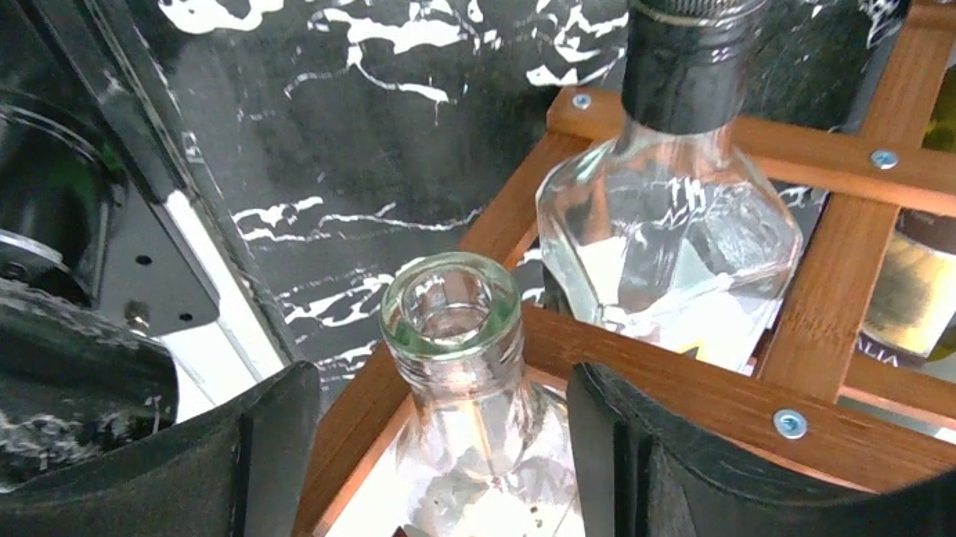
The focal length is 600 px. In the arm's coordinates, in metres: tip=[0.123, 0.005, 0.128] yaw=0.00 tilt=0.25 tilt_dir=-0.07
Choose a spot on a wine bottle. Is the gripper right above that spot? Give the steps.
Wine bottle: at (667, 226)
Spot straight below the gripper: (444, 369)
Gap right in the picture ≈ 0.069 m
Gap up in the picture ≈ 0.013 m
Picture right, in the arm's axes = (cos(yaw), sin(yaw)) = (cos(0.00), sin(0.00)) = (1.000, 0.000)
Picture up, in the arm's axes = (-sin(yaw), cos(yaw)) = (0.000, 1.000)
Move = gap right × picture right + gap up × picture up = 0.069 × (1.000, 0.000) + 0.013 × (0.000, 1.000) = (0.069, 0.013) m
Target = tip + move = (0.123, 0.005) + (0.069, 0.013) = (0.192, 0.018) m
Length of the move = √(0.069² + 0.013²) = 0.070 m
Lined up (within 0.02 m)? 0.070 ≥ 0.02, so no
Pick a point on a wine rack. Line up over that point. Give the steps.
Wine rack: at (872, 166)
Spot straight below the gripper: (444, 369)
Gap right in the picture ≈ 0.150 m
Gap up in the picture ≈ 0.006 m
Picture right, in the arm's axes = (cos(yaw), sin(yaw)) = (cos(0.00), sin(0.00)) = (1.000, 0.000)
Picture up, in the arm's axes = (-sin(yaw), cos(yaw)) = (0.000, 1.000)
Move = gap right × picture right + gap up × picture up = 0.150 × (1.000, 0.000) + 0.006 × (0.000, 1.000) = (0.150, 0.006) m
Target = tip + move = (0.123, 0.005) + (0.150, 0.006) = (0.273, 0.011) m
Length of the move = √(0.150² + 0.006²) = 0.150 m
Lined up to begin with (within 0.02 m)? 0.150 ≥ 0.02, so no
